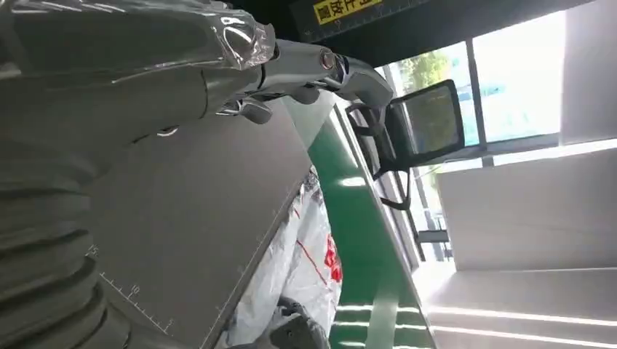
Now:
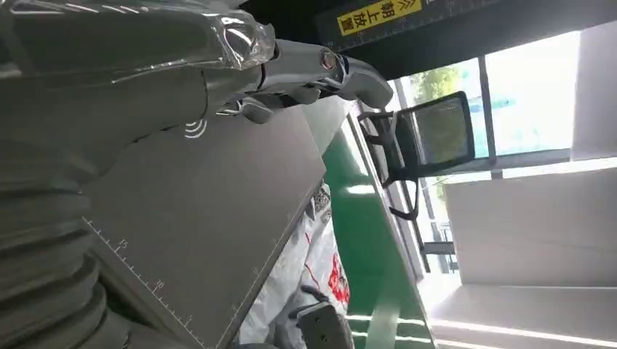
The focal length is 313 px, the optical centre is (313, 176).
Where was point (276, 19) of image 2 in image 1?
[252, 10]
